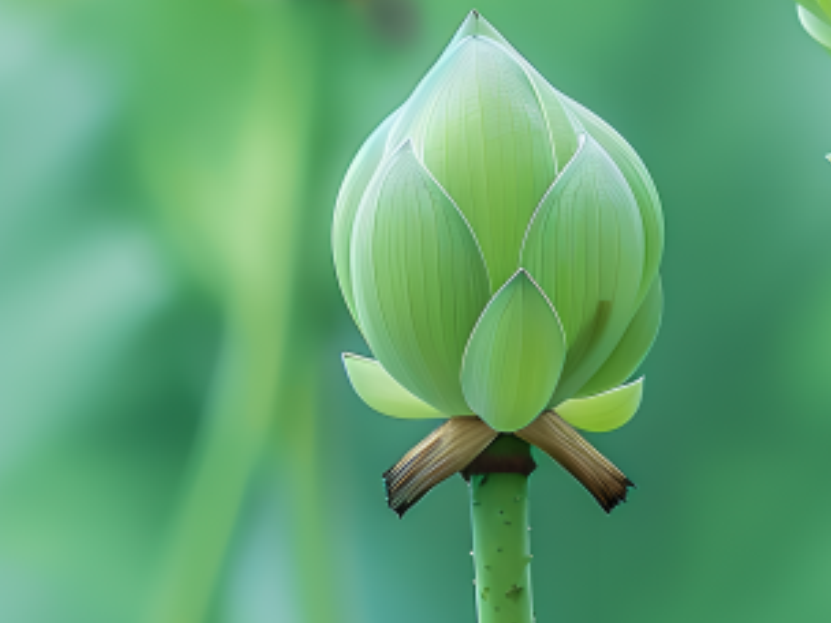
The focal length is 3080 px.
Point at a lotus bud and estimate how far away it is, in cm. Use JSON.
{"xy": [501, 266], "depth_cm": 59.5}
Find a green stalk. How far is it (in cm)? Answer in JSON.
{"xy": [203, 566], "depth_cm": 107.0}
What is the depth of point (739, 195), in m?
1.263
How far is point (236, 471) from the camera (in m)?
1.057
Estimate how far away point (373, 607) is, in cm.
114.8
